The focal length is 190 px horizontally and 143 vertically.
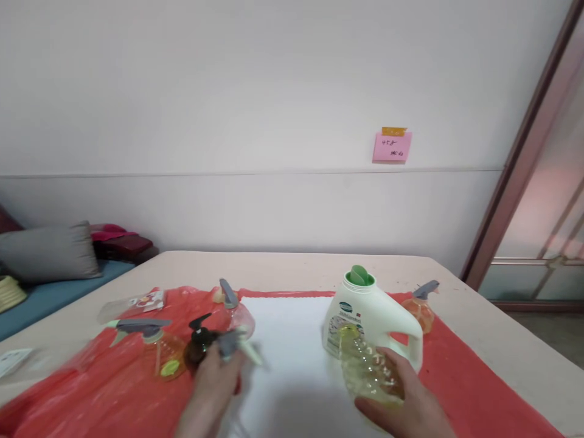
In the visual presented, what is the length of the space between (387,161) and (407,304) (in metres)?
0.679

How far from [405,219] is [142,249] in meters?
1.306

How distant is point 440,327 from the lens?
0.492 metres

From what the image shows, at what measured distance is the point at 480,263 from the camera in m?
0.919

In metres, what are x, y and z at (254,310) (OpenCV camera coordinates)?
(-0.108, 0.356, 0.556)

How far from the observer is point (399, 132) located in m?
0.734

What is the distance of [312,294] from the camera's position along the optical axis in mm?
617

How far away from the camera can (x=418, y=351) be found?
0.333m

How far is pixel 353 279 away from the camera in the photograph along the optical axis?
346mm

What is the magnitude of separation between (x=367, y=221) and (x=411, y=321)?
2.534 ft

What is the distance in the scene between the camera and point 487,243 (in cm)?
87.3

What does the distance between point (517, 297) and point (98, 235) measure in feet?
7.293

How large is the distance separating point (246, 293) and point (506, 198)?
3.663ft

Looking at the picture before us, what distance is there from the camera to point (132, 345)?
1.506ft

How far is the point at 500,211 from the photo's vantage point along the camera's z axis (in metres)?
0.806

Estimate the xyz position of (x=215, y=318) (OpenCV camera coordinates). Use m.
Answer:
(-0.201, 0.350, 0.507)

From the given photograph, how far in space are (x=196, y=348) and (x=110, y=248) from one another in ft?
2.800

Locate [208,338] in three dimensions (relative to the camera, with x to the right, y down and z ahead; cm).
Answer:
(-16.3, 31.4, 37.6)
